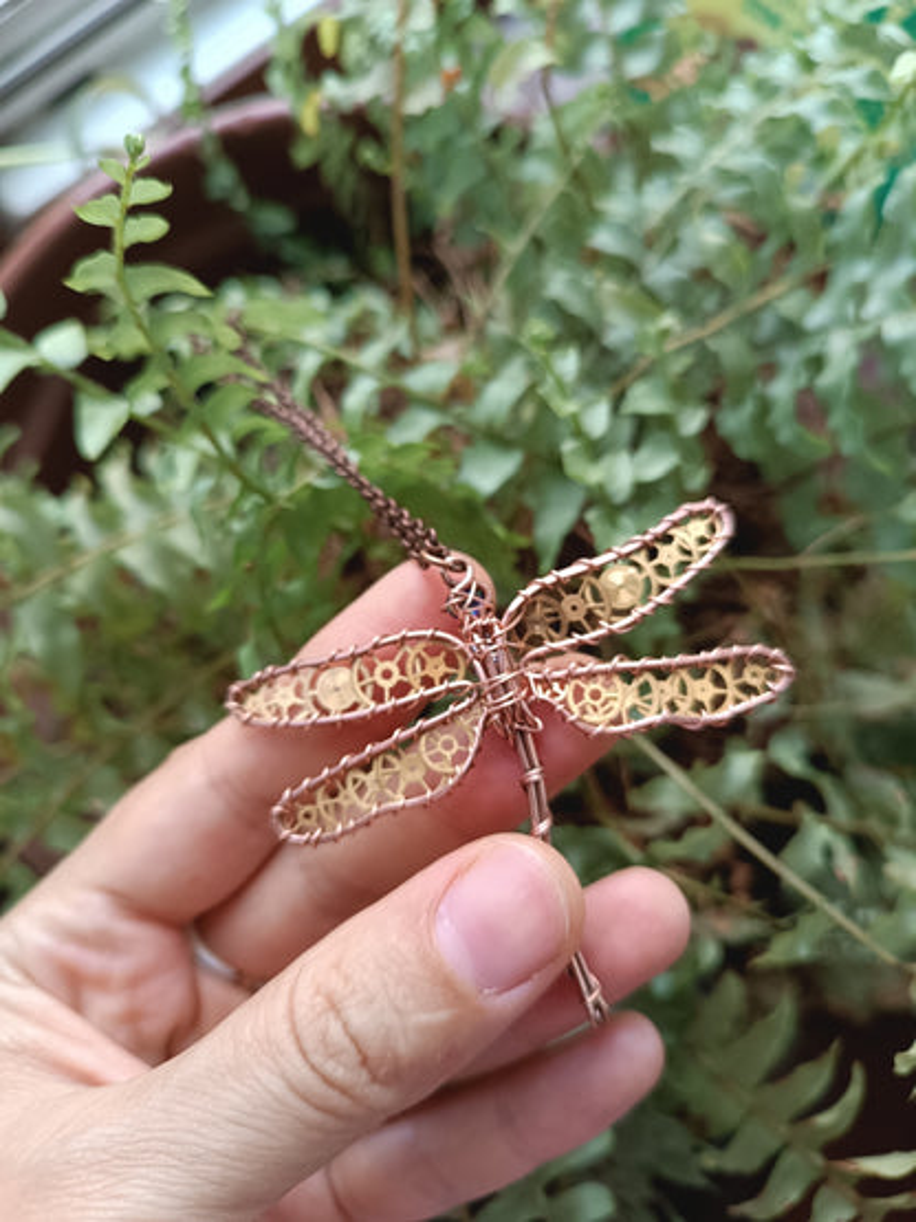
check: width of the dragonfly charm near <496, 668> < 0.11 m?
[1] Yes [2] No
1
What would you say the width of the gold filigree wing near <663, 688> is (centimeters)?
0.8 cm.
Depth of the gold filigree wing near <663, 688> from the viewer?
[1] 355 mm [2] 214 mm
2
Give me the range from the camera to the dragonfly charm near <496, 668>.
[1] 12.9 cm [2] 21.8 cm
2
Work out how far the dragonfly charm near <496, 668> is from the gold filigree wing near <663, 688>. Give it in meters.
0.021 m.
